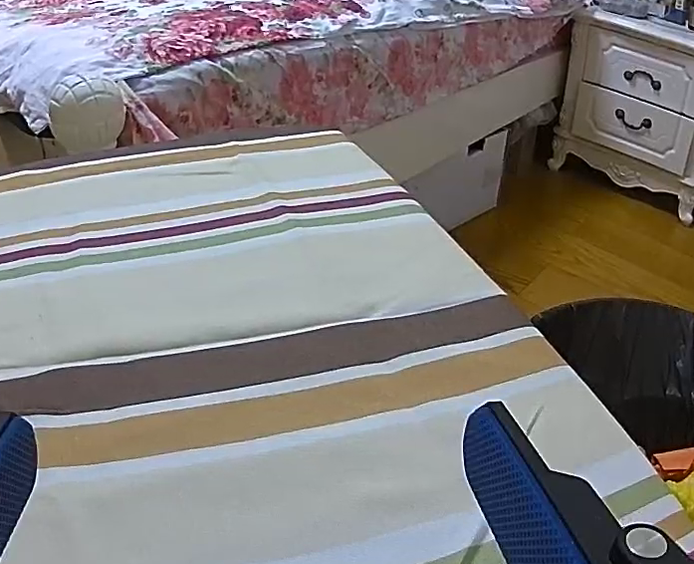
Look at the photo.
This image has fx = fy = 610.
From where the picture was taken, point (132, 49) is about 74.3 cm away.
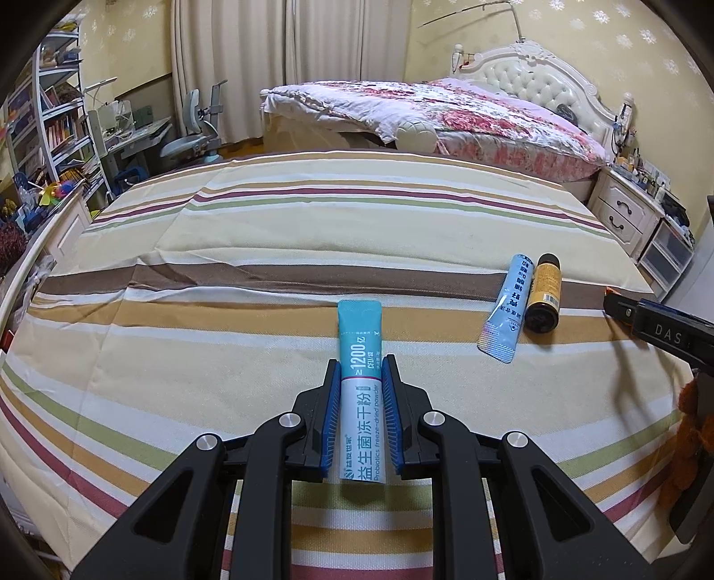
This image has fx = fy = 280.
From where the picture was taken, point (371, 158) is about 33.1 cm away.
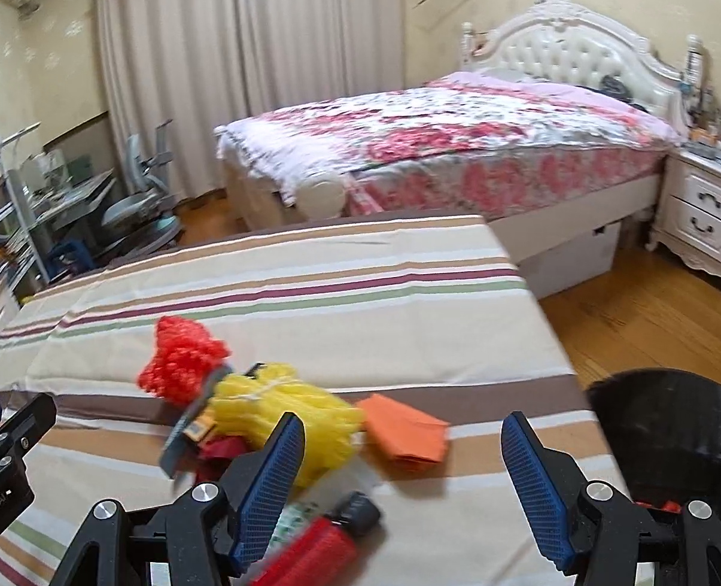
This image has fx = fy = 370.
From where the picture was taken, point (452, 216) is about 41.7 cm away.
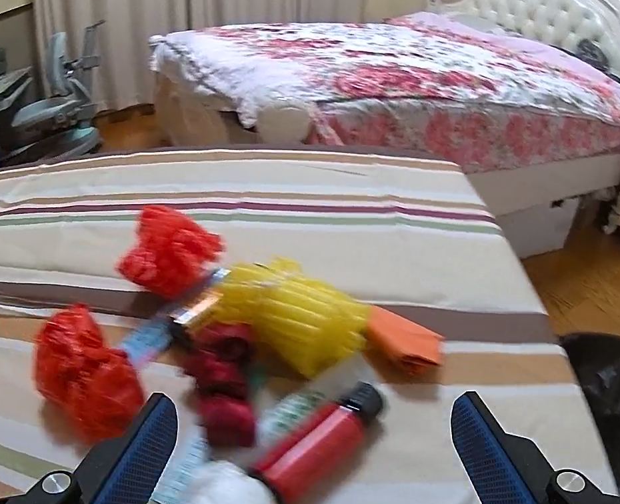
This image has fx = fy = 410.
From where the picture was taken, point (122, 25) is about 229.2 cm away.
